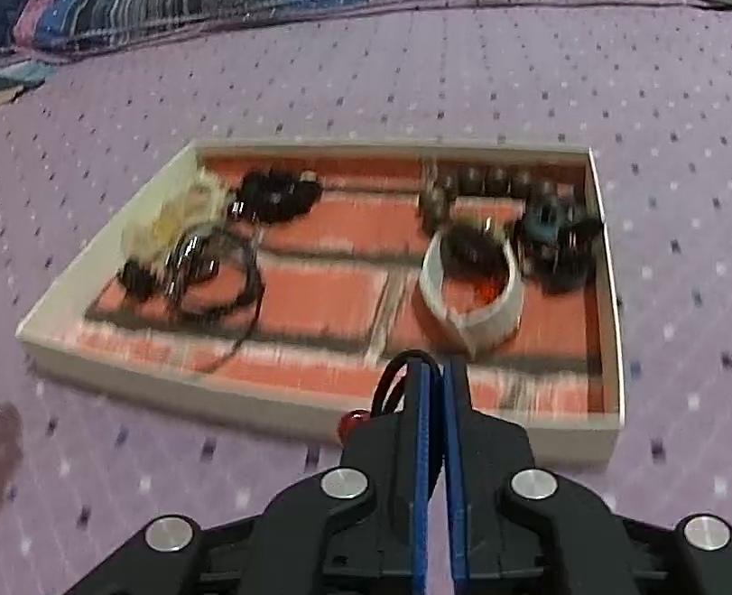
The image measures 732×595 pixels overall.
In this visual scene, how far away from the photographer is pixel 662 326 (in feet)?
0.910

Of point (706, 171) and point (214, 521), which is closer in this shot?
point (214, 521)

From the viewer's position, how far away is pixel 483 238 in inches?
11.85

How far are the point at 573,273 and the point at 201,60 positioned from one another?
721mm

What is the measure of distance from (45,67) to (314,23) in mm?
629

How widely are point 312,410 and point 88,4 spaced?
45.31 inches

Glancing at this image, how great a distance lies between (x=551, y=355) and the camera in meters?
0.276

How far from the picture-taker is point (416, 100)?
0.535 meters

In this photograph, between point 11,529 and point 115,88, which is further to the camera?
point 115,88

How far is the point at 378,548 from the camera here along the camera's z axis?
72 mm

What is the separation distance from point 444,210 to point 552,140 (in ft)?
0.522

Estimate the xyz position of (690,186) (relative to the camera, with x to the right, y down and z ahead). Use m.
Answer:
(0.249, -0.082, 0.371)

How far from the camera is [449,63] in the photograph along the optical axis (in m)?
0.624

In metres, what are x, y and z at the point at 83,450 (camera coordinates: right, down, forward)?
(-0.151, 0.084, 0.264)

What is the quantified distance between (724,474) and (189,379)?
0.815 ft

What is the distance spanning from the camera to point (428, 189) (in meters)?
0.377

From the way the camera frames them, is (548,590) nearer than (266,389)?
Yes

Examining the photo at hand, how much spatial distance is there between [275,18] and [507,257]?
81.3 centimetres

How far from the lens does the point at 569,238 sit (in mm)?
295

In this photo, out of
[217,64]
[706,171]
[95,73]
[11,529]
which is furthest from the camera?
[95,73]

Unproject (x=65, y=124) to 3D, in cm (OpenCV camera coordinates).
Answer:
(-41.2, -21.9, 64.9)

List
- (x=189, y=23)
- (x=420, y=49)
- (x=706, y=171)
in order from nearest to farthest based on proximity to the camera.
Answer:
(x=706, y=171)
(x=420, y=49)
(x=189, y=23)

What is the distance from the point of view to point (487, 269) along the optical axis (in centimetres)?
30.8
